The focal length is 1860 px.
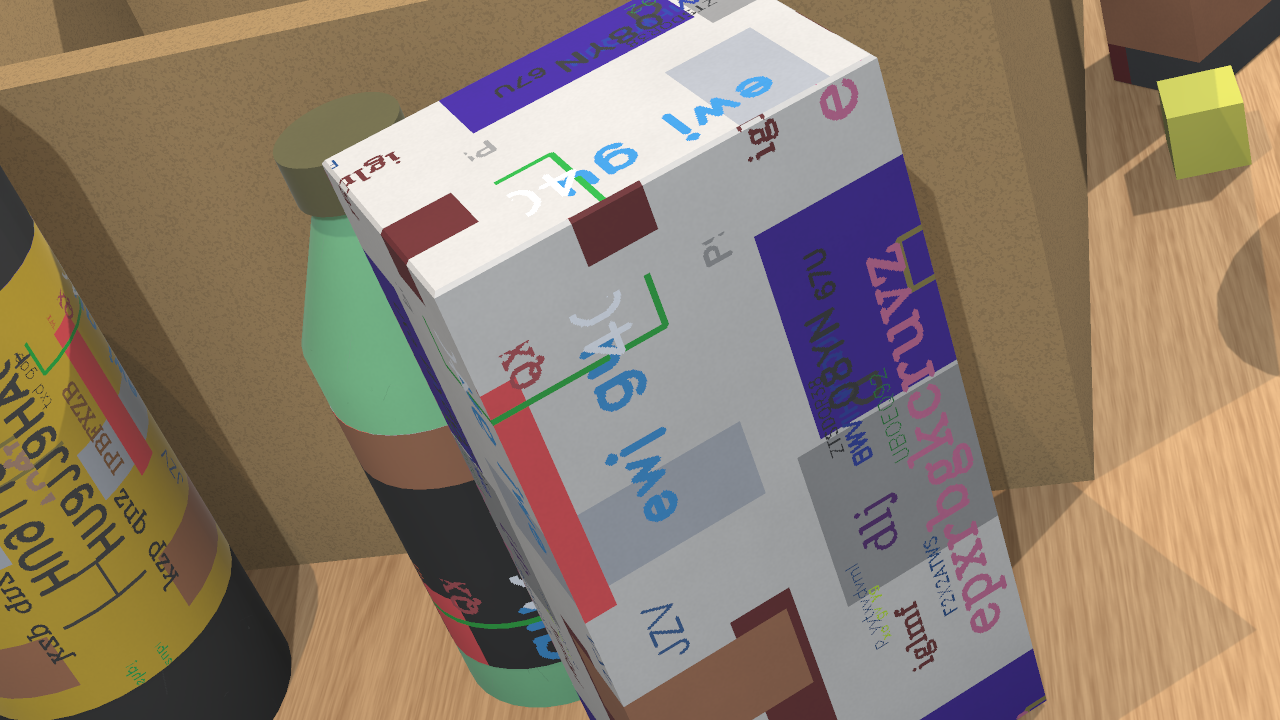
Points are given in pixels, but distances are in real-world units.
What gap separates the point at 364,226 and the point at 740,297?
7.3 cm

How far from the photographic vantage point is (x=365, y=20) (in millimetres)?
433

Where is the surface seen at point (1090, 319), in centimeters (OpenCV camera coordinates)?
(13.0, -1.2, 53.6)

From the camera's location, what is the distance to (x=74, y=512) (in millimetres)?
447

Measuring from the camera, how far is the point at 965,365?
0.468 meters

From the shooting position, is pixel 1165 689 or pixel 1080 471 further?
pixel 1080 471

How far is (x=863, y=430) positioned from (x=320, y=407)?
0.197 meters

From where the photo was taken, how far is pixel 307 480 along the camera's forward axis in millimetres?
535

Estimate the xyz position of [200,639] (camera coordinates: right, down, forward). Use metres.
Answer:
(-0.114, 0.073, 0.484)

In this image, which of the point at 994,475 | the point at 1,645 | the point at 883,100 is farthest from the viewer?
the point at 994,475

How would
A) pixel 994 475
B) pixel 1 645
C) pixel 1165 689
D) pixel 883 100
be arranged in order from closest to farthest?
pixel 883 100 < pixel 1165 689 < pixel 1 645 < pixel 994 475

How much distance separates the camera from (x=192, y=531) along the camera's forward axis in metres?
0.483

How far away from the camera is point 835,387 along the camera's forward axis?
1.188 ft

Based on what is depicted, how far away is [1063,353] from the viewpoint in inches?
18.13

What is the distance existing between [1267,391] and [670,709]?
20.3 centimetres

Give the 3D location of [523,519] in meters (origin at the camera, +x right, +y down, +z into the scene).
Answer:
(-0.023, 0.031, 0.365)

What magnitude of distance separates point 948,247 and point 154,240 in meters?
0.205

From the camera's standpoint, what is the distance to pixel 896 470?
14.93 inches

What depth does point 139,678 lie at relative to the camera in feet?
1.554

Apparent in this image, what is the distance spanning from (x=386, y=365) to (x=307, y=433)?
11.5cm

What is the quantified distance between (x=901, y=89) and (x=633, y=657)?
5.65 inches
